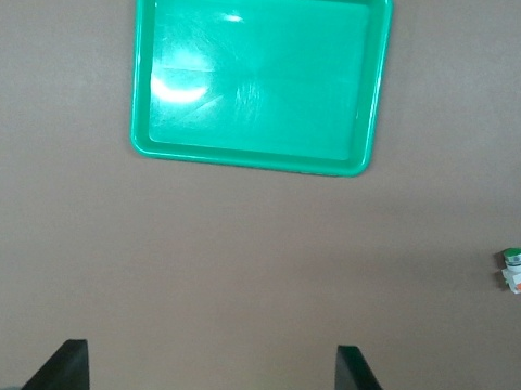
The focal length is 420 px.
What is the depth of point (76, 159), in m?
0.62
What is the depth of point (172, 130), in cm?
61.1
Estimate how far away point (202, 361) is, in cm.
67.9
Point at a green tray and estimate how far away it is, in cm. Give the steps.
Location: (257, 69)
Edges: (134, 61), (381, 81)
Size in the image = √((381 − 134)² + (81 − 61)²) = 248 px
Real size ≈ 33.5 cm
Distance = focal length × real size / size in the image = 420 × 33.5 / 248 = 56.7 cm
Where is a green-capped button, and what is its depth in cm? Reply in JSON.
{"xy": [520, 271], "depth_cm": 60.1}
